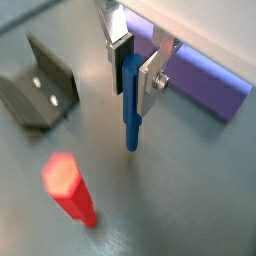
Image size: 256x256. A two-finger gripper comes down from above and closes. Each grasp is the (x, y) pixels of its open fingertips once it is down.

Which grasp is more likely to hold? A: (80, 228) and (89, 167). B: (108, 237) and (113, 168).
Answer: A

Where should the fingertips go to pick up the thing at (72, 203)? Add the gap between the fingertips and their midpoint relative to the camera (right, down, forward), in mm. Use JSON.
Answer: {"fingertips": [[50, 222], [95, 169]], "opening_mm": 44, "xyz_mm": [-40, 40, 125]}

